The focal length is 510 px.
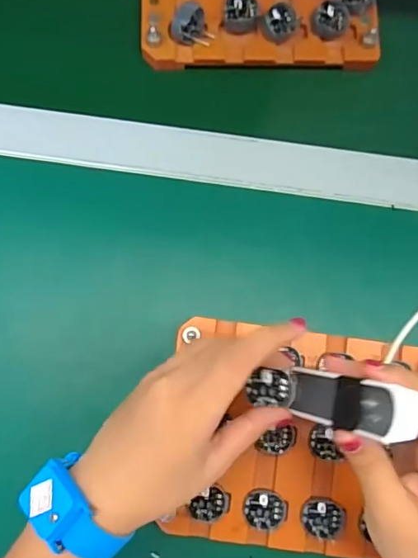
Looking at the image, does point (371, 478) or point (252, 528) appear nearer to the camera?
point (371, 478)

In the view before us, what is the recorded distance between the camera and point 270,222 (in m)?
0.398

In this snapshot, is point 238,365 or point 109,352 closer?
point 238,365

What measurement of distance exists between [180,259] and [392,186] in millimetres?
176

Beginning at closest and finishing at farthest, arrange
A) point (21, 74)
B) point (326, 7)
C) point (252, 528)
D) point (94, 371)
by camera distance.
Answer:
point (252, 528) < point (94, 371) < point (326, 7) < point (21, 74)

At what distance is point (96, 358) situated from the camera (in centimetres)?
37.8

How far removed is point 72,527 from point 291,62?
1.215 ft

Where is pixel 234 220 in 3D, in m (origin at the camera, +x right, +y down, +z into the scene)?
(0.020, -0.044, 0.400)

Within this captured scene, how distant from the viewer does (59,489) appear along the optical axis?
25.0 centimetres

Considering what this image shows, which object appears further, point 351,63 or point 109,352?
point 351,63

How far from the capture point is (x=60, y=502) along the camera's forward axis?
9.75 inches

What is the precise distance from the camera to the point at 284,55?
0.423 meters

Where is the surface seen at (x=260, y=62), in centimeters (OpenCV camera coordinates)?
(4.1, -17.3, 42.3)

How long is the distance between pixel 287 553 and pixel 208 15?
1.367ft

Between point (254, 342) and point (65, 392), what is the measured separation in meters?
0.182

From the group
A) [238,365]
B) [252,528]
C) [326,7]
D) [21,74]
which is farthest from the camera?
[21,74]

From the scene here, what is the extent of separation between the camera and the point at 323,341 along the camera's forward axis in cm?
36.8

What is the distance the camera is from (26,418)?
366 mm

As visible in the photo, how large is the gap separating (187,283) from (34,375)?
0.134 m

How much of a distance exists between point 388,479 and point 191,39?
35.0 centimetres

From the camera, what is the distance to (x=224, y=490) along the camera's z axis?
344mm

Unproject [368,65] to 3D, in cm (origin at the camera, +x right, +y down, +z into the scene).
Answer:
(13.0, -17.2, 42.8)

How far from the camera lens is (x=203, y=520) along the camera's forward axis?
340 millimetres
